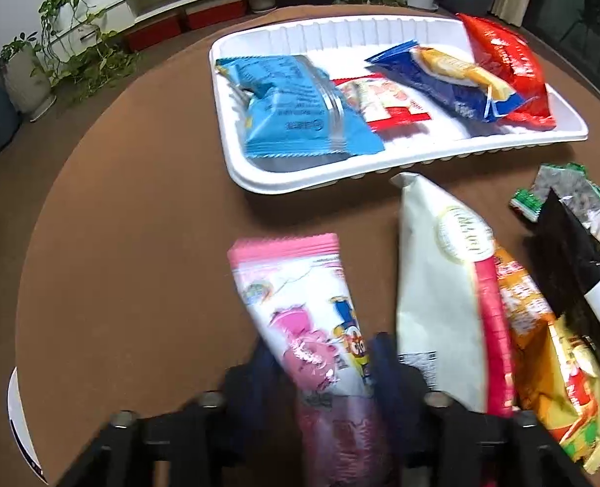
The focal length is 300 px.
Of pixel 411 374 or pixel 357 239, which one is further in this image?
pixel 357 239

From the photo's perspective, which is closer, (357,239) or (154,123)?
(357,239)

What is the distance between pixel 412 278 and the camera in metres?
0.12

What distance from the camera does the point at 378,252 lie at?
0.16m

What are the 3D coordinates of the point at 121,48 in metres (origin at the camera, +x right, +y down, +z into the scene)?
(-1.141, -1.243, 1.381)

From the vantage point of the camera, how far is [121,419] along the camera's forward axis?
0.07 metres

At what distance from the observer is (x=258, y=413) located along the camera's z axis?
0.08m

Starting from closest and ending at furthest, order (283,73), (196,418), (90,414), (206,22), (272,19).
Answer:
(196,418) → (90,414) → (283,73) → (272,19) → (206,22)

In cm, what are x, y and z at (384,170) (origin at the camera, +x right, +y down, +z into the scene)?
(5.3, -4.7, 18.5)

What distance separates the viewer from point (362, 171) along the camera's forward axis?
0.15 metres

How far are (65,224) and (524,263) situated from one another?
330mm

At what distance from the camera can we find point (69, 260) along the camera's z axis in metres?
0.18

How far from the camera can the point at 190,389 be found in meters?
0.13

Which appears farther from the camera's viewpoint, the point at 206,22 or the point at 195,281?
the point at 206,22

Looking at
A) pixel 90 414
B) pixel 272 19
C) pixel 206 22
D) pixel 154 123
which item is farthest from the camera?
pixel 206 22

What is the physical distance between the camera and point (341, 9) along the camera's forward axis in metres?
0.35

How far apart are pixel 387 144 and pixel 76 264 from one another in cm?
23.4

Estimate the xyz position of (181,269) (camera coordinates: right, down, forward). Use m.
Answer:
(-0.068, 0.014, 0.166)

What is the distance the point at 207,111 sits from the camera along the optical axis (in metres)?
0.24

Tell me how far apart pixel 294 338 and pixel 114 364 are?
0.375ft

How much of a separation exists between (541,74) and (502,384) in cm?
27.6

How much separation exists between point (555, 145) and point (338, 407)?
29.3 centimetres

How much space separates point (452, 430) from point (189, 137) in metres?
0.24
